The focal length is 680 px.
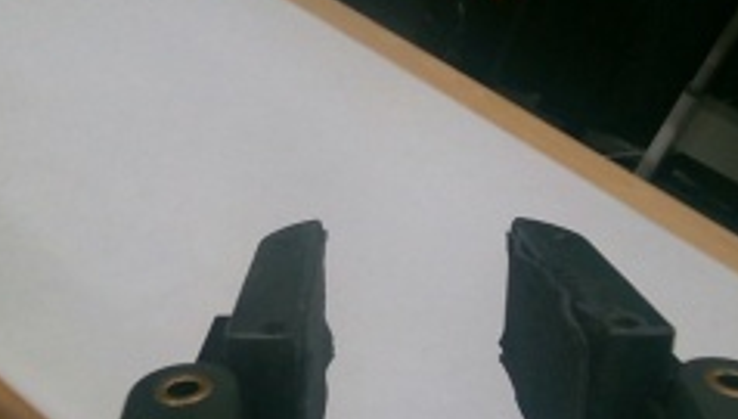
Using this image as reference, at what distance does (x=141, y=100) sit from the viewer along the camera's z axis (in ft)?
1.18

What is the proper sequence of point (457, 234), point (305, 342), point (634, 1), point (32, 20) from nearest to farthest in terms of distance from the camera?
point (305, 342)
point (457, 234)
point (32, 20)
point (634, 1)

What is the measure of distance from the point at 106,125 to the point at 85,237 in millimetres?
85

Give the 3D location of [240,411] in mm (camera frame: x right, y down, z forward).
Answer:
(-12, 19, 64)

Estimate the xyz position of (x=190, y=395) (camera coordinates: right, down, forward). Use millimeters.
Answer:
(-18, 19, 68)

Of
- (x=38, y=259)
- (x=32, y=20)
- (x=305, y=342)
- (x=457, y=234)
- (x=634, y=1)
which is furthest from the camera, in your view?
(x=634, y=1)

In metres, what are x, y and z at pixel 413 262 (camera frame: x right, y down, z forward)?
(0.021, 0.025, 0.314)

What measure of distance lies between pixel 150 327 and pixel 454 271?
14.2 cm

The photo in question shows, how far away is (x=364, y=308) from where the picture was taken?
0.28 meters

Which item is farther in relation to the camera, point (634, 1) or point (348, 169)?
point (634, 1)

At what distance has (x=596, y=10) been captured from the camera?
71.43 inches

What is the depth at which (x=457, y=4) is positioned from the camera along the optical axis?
6.129ft

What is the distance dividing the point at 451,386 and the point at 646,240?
0.651 ft

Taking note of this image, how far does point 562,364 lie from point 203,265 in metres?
0.21

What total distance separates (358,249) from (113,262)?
10.6 centimetres

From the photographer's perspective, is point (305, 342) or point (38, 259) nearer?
point (305, 342)

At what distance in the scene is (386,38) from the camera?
54.0 centimetres

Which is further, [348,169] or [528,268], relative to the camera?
[348,169]

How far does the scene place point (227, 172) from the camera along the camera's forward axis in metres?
0.33

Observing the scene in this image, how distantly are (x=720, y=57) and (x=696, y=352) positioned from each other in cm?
126.6

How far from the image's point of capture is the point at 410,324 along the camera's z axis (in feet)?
0.92

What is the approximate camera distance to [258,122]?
37.5cm

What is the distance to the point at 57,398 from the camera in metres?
0.21
